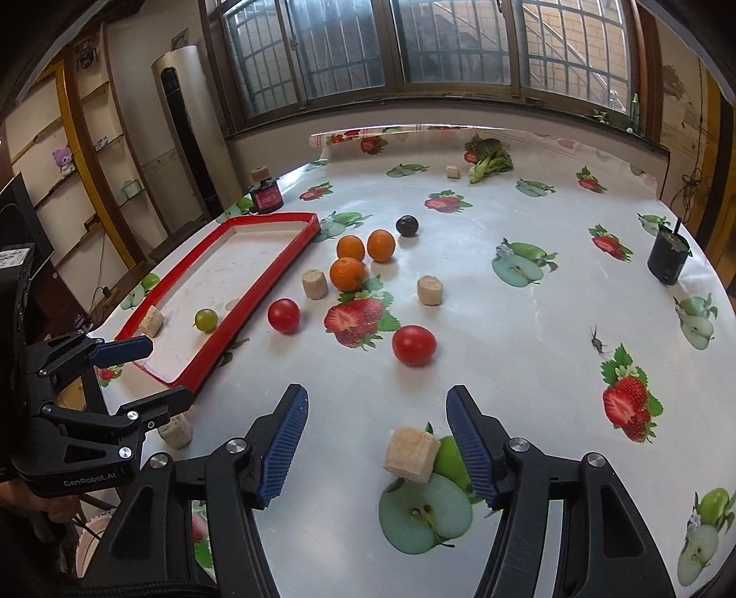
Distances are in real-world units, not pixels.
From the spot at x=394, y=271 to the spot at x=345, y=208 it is 200 mm.
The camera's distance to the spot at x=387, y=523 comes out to 143 mm.
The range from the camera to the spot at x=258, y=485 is 63 mm.
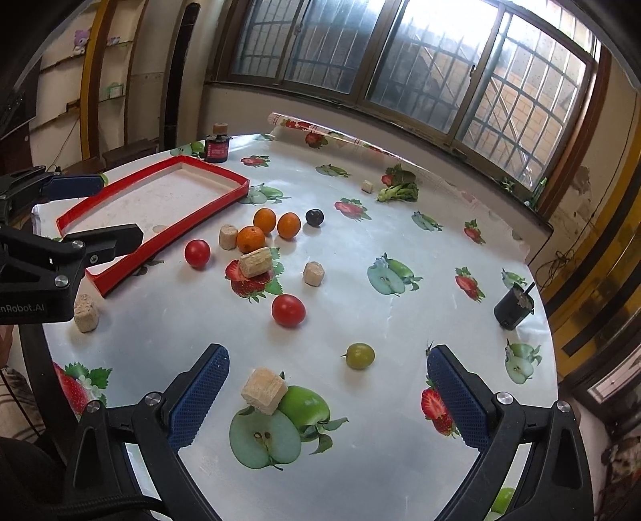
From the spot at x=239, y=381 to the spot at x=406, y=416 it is 161 mm.
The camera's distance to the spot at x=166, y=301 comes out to 219 mm.
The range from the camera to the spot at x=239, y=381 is 191 mm.
